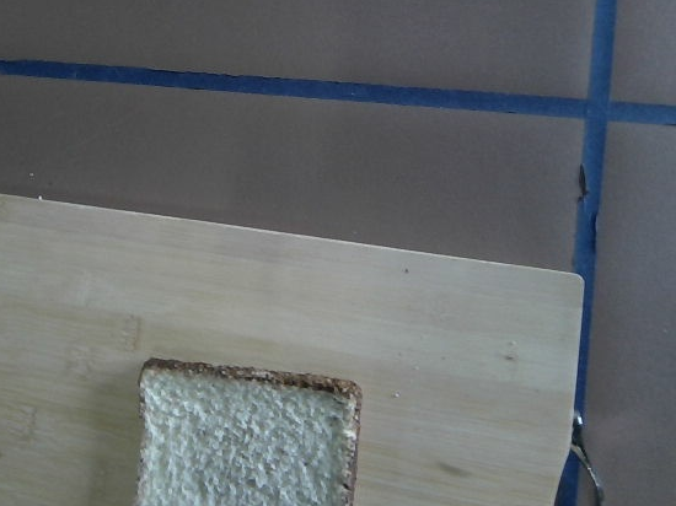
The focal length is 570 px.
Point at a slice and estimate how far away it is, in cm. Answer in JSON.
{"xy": [235, 436], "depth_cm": 28.2}
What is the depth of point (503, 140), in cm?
29.8
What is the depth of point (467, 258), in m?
0.29
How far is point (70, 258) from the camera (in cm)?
32.2
